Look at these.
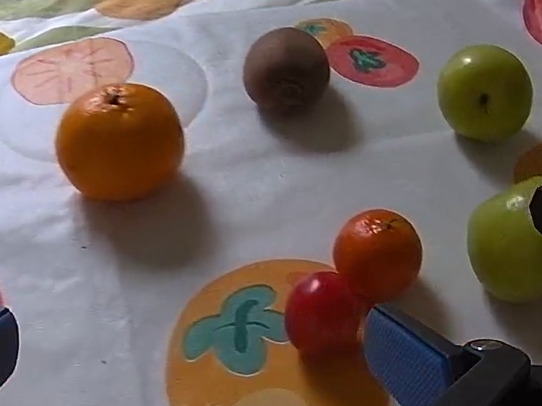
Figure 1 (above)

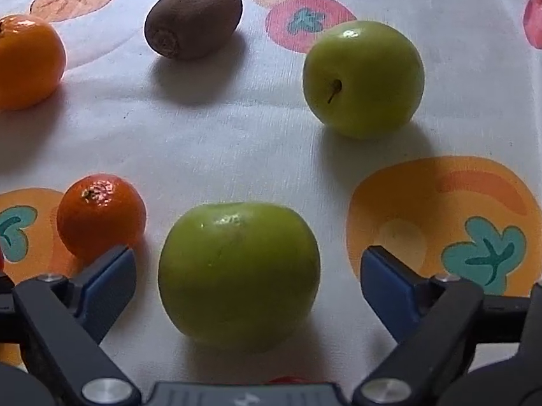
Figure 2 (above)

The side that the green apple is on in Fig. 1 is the right.
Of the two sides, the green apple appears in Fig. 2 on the right.
